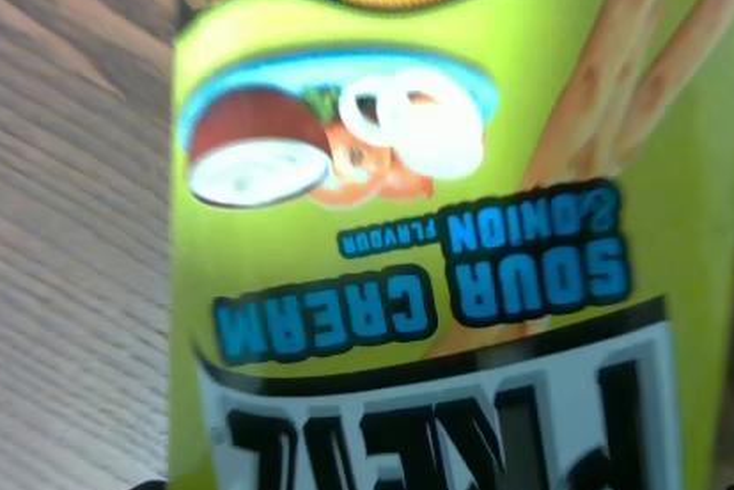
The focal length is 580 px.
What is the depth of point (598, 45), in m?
0.07
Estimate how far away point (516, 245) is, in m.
0.07
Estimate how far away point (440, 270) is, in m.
0.07
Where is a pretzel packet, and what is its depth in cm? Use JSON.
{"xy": [463, 158], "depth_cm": 6.9}
